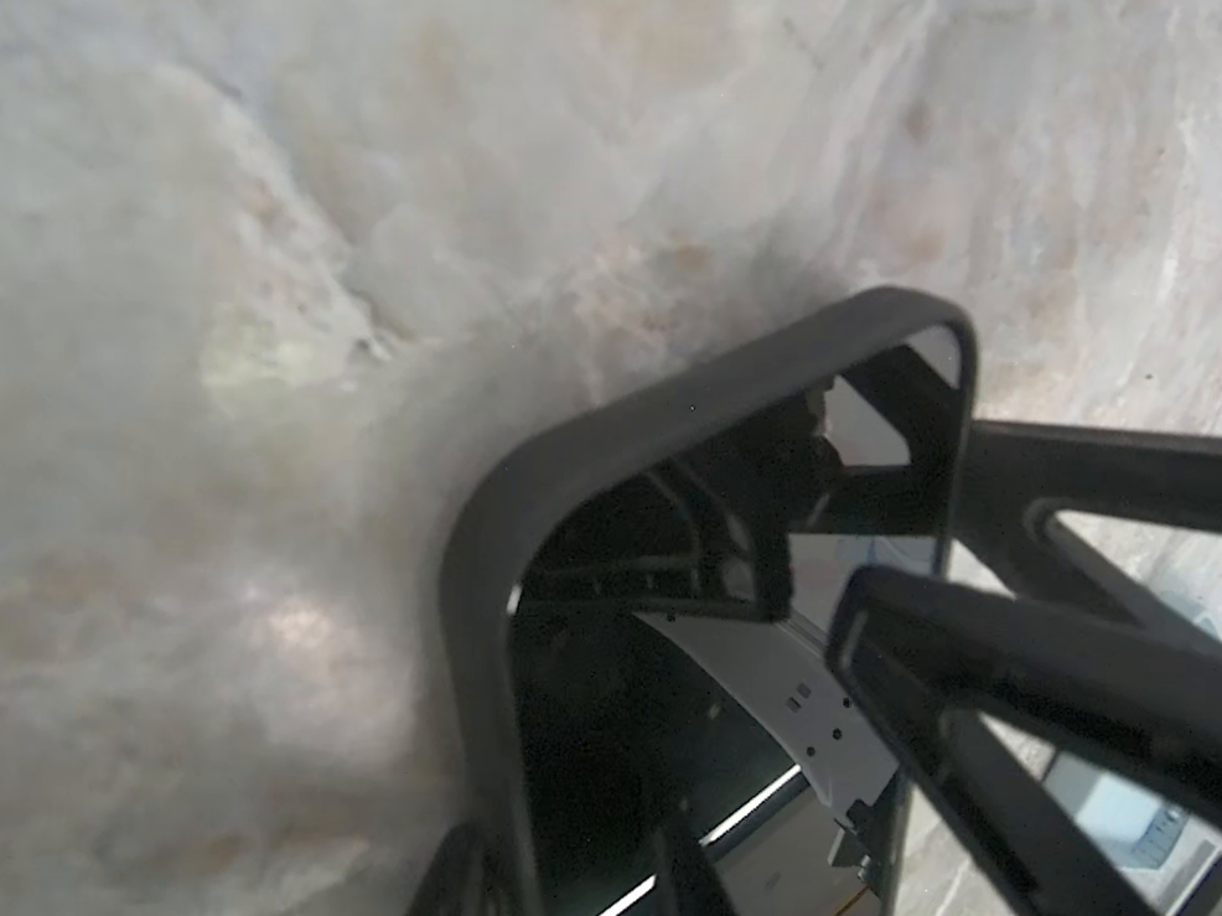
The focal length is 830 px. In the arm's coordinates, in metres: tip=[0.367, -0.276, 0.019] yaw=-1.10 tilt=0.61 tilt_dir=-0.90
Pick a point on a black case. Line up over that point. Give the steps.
Black case: pixel (477, 607)
Where the gripper would land: (561, 869)
Offset right in the picture ≈ -0.009 m
Offset up in the picture ≈ 0.036 m
Picture right, in the arm's axes = (cos(yaw), sin(yaw)) = (cos(-1.10), sin(-1.10)) = (0.454, -0.891)
Picture up, in the arm's axes = (-sin(yaw), cos(yaw)) = (0.891, 0.454)
Move = offset right × picture right + offset up × picture up = -0.009 × (0.454, -0.891) + 0.036 × (0.891, 0.454) = (0.028, 0.024) m
New position = tip + move = (0.367, -0.276) + (0.028, 0.024) = (0.395, -0.252) m
Length of the move = √(0.028² + 0.024²) = 0.037 m
Lined up to begin with (within 0.02 m)? 0.037 ≥ 0.02, so no
